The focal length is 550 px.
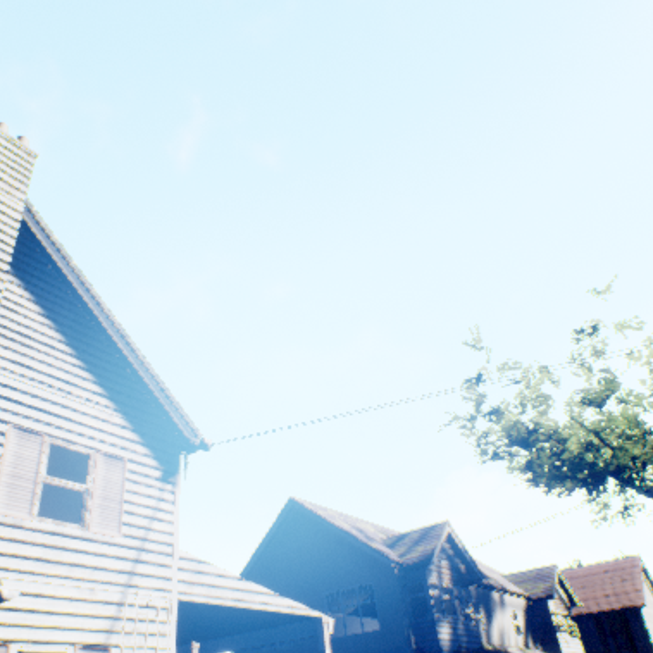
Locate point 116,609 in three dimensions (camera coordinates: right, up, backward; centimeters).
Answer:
(-376, -507, -901)

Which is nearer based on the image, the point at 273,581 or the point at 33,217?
the point at 33,217

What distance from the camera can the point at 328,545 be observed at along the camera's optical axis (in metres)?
26.0

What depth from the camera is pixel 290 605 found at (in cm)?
1250

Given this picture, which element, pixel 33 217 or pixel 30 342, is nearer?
pixel 30 342

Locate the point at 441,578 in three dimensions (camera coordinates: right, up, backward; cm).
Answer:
(511, -1136, -2402)

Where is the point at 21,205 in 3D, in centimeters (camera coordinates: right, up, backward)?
(-616, 237, -1092)

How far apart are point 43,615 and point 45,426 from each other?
331cm

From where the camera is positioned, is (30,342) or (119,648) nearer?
(119,648)

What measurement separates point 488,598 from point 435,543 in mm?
8819

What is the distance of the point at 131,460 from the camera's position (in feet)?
35.5

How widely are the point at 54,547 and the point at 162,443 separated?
11.2 ft

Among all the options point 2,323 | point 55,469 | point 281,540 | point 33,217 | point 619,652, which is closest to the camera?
point 2,323

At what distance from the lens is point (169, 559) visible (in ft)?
34.1

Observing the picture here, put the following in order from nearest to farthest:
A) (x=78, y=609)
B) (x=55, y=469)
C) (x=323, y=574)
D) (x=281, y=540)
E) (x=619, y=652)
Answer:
(x=78, y=609) → (x=55, y=469) → (x=323, y=574) → (x=281, y=540) → (x=619, y=652)

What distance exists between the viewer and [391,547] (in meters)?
25.7

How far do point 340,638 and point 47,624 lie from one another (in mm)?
18745

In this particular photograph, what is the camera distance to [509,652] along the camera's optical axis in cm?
2734

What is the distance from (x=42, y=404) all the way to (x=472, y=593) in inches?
1023

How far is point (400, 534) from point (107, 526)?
19862 millimetres

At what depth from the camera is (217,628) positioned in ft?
44.5

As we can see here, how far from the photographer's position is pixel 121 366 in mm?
11807

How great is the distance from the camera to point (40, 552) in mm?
8439
